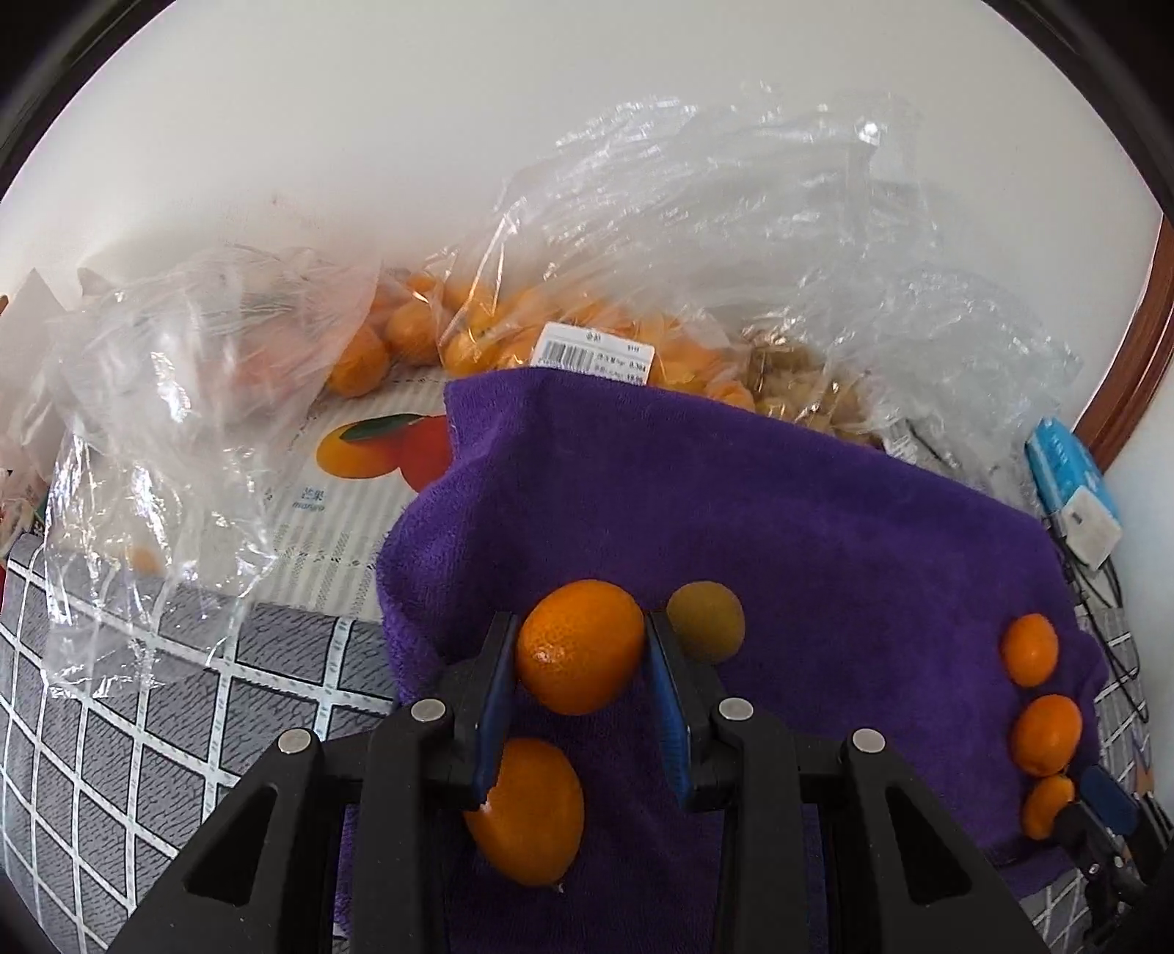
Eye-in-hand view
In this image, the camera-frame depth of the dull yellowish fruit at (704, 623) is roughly 0.130 meters.
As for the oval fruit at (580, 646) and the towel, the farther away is the towel.
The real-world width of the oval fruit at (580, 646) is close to 0.030 meters.
